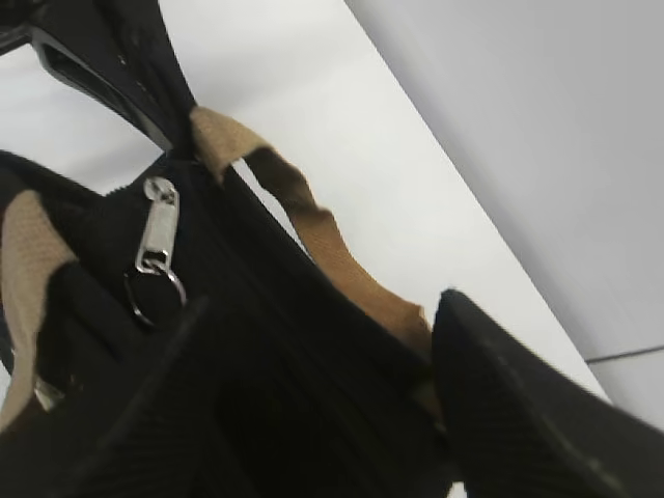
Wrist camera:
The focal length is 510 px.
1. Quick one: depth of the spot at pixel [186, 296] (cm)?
15.9 cm.
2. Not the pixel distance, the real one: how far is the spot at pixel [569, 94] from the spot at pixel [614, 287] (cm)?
15.0 cm.
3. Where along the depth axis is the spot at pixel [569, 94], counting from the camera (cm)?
38.5 cm.
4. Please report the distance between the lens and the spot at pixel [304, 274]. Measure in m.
0.176 m.
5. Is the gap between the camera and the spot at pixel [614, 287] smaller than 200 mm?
No.
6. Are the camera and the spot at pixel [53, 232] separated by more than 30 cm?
No.
